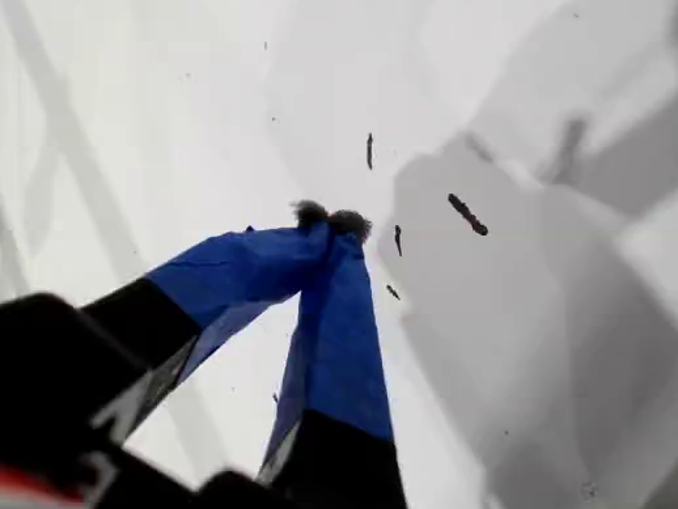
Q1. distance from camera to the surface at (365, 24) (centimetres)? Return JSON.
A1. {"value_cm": 20.3}

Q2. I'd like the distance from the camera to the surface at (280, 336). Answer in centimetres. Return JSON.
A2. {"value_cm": 24.4}

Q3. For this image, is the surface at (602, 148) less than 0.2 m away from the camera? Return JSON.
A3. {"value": true}

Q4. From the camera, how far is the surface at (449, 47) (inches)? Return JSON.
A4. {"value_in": 7.2}

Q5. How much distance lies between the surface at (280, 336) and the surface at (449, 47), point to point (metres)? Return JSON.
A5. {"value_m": 0.120}

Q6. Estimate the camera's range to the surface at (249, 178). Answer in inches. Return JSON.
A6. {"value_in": 9.7}

